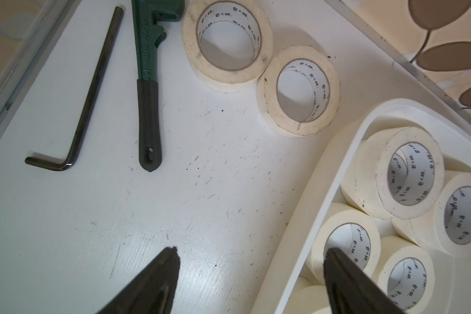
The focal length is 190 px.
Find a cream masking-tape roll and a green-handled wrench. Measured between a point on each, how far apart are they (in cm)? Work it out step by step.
Cream masking-tape roll: at (222, 3), depth ≈ 23.6 cm
Green-handled wrench: at (158, 1), depth ≈ 22.9 cm
Difference across the image ≈ 7.7 cm
Depth difference = 23.6 − 22.9 = 0.7 cm
Straight-line distance = √(difference across the image² + depth difference²) = √(7.7² + 0.7²) = 7.7 cm
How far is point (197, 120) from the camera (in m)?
0.263
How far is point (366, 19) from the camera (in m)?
0.331
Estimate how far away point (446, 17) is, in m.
0.276
